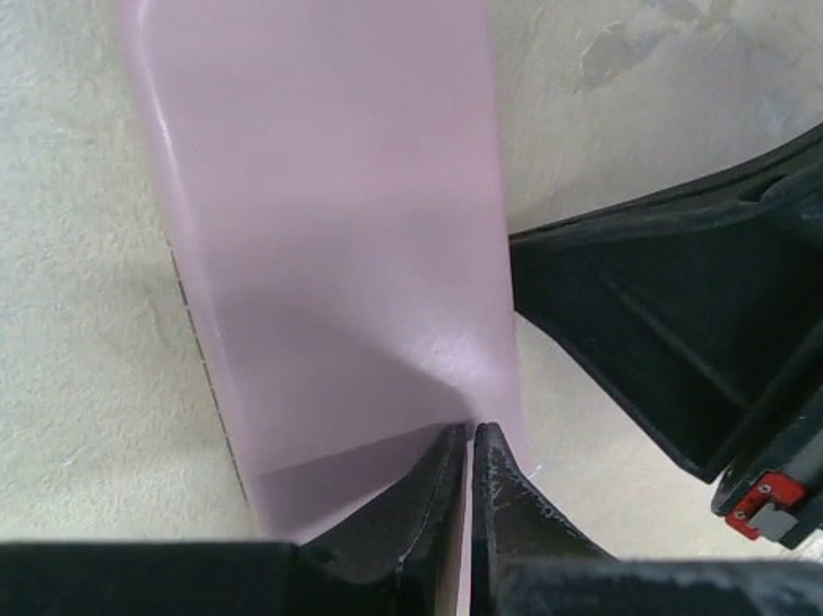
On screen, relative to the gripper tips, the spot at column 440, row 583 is lower.
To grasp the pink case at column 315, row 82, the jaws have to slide left.
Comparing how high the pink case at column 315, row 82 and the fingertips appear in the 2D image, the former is higher.
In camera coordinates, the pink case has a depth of 11.2 cm.
